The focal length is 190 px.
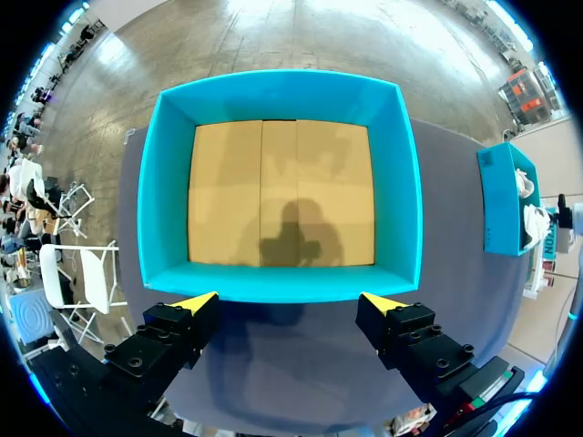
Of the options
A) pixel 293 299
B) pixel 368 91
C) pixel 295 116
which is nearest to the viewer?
pixel 293 299

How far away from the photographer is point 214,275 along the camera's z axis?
0.884ft

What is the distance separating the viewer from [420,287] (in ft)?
1.13

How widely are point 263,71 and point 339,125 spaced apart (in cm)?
18.8

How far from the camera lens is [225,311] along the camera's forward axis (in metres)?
0.34

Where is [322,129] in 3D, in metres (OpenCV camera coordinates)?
(0.063, -0.180, 0.338)

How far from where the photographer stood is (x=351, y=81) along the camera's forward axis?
217mm

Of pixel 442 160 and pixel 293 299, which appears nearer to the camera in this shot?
pixel 293 299

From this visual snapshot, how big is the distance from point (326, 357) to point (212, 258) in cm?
32.1

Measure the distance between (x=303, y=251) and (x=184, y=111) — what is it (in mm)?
345

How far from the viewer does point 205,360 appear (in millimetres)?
341

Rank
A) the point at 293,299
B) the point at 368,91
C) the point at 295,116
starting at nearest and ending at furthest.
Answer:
the point at 293,299
the point at 368,91
the point at 295,116

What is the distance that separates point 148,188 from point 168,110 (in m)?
0.14

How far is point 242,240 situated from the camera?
338 millimetres

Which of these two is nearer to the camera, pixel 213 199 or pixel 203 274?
pixel 203 274

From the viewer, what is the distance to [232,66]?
101.0 cm

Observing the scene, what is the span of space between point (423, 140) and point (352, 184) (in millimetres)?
235

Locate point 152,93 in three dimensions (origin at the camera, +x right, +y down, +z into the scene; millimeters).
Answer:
(-1151, -1087, 1021)

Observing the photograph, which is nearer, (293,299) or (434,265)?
(293,299)

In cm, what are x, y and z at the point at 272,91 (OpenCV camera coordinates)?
(-2.7, -20.9, 25.4)

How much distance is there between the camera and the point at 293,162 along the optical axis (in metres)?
0.34

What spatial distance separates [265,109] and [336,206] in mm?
220

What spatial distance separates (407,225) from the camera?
23.0 centimetres
